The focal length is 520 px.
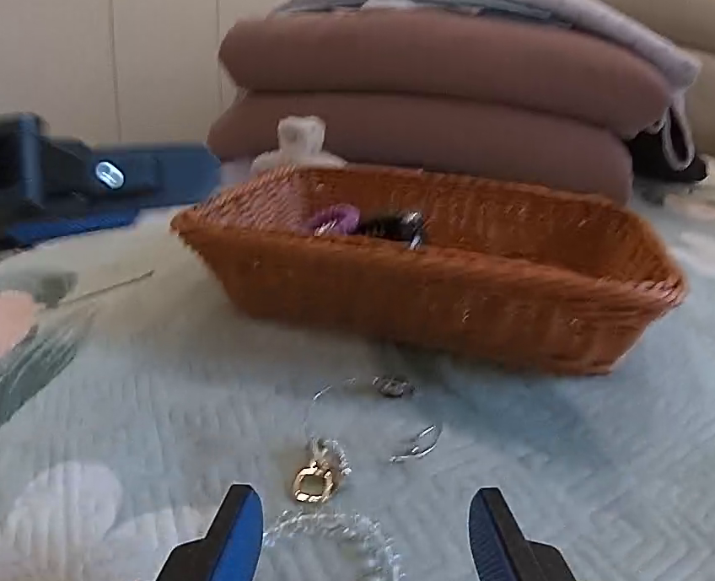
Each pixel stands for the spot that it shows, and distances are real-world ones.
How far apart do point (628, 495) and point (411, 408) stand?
4.17 inches

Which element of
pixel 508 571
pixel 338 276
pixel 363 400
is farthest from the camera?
pixel 338 276

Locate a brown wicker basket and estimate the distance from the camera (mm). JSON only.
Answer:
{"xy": [429, 287], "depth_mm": 248}

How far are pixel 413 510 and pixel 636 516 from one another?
0.091 metres

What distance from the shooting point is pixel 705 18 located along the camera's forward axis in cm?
121.2

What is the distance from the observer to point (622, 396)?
0.241 m

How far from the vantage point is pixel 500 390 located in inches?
9.73

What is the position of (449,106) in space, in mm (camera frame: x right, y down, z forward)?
(118, -243, 642)

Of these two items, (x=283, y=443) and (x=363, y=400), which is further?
(x=363, y=400)

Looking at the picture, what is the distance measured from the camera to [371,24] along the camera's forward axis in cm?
64.6

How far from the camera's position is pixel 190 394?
24.6 centimetres

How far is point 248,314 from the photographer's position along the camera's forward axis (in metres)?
0.319

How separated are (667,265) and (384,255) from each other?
0.495 feet

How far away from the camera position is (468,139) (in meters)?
0.634

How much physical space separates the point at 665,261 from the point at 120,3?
150.2 cm

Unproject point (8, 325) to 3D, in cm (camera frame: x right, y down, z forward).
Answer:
(-25.6, 1.6, 31.7)

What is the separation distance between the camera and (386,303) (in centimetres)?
26.7

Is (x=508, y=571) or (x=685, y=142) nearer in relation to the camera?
(x=508, y=571)
